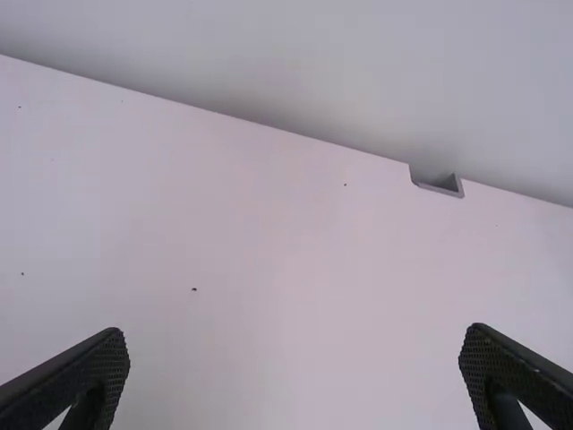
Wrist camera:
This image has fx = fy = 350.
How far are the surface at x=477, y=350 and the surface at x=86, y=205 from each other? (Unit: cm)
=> approx. 26.3 cm
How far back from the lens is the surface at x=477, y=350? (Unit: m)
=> approx. 0.087 m
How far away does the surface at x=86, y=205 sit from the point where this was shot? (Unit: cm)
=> approx. 25.5 cm
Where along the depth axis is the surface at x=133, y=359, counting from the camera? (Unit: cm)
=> approx. 21.2 cm
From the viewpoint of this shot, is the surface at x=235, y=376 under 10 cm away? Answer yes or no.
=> no
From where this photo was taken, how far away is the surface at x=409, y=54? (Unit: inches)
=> approx. 12.2 in
